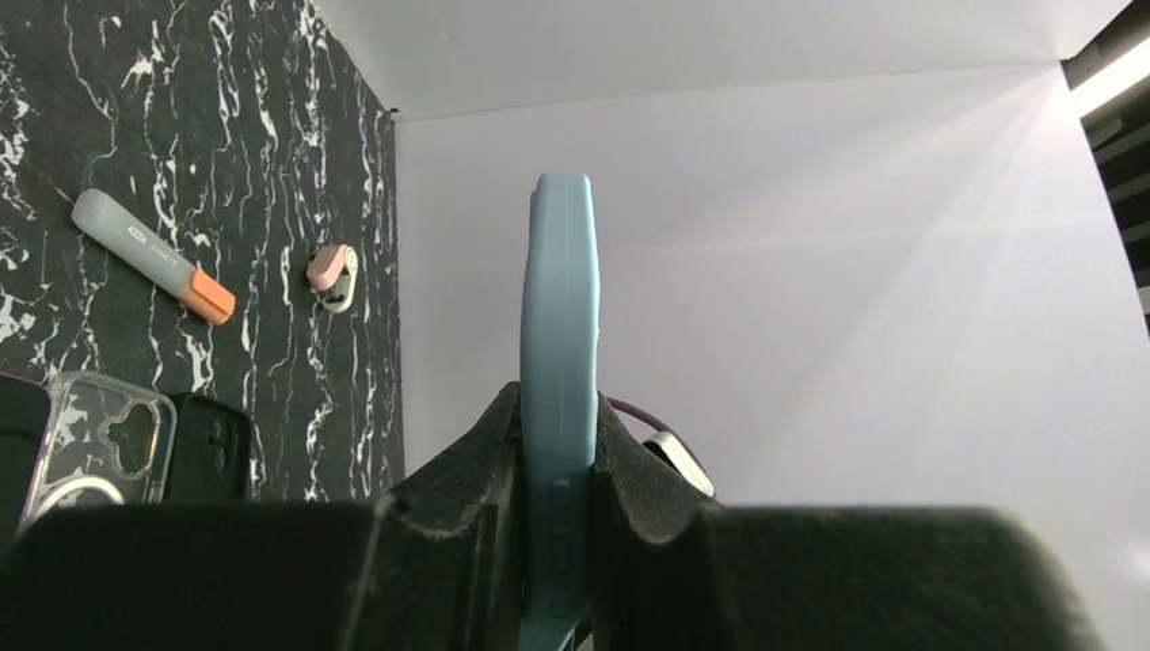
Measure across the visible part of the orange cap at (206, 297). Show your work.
True span ≈ 3.4 cm
Opposite edges: (190, 286), (232, 314)
Span in pixels = √((232 - 190)² + (314 - 286)²) = 50 px
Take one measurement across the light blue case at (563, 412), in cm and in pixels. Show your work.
True span ≈ 1.3 cm
Opposite edges: (521, 411), (596, 413)
Span in pixels = √((596 - 521)² + (413 - 411)²) = 75 px
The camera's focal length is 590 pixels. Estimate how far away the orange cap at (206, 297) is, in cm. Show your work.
Depth = focal length × true span / span in pixels = 590 × 3.4 / 50 = 40.1 cm
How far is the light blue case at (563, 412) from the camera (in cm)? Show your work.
Depth = focal length × true span / span in pixels = 590 × 1.3 / 75 = 10.2 cm
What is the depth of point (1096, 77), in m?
1.943
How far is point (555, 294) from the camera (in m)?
0.097
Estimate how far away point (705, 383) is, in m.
0.781
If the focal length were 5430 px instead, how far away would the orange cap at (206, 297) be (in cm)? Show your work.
Depth = focal length × true span / span in pixels = 5430 × 3.4 / 50 = 369.2 cm
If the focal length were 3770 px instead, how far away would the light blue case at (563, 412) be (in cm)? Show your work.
Depth = focal length × true span / span in pixels = 3770 × 1.3 / 75 = 65.3 cm
